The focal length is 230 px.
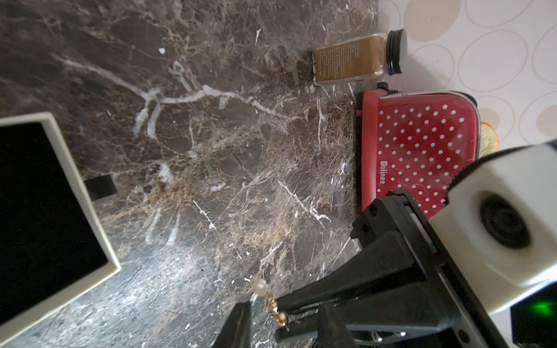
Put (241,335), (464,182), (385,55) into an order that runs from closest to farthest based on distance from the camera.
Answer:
(241,335) < (464,182) < (385,55)

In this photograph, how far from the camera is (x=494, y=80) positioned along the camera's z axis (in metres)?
0.470

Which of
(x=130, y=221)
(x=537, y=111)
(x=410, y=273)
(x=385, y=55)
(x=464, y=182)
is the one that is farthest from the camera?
(x=537, y=111)

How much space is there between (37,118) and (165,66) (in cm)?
8.4

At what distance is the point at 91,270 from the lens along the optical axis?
0.117 m

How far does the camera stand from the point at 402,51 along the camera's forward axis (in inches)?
10.02

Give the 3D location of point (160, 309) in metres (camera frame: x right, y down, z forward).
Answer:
(-0.088, 0.095, 0.168)

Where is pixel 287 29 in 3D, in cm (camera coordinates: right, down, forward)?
(1.1, -15.1, 26.4)

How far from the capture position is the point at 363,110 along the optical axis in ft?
1.410

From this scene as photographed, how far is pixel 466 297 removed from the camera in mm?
114

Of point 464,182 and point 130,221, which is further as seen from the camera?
point 130,221

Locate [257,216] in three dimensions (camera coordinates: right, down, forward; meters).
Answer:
(-0.022, 0.044, 0.246)

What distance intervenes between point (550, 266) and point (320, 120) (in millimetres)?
290

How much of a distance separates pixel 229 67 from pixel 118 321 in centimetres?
19.5

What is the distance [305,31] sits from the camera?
0.294 meters

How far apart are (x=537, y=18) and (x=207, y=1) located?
0.592 metres

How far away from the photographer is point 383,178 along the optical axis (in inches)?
17.33

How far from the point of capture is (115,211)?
0.142 metres

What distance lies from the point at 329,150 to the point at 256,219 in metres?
0.185

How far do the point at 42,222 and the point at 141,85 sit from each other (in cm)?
8.8

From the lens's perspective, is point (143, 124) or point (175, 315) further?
point (175, 315)

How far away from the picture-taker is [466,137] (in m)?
0.366

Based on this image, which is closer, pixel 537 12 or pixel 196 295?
pixel 196 295
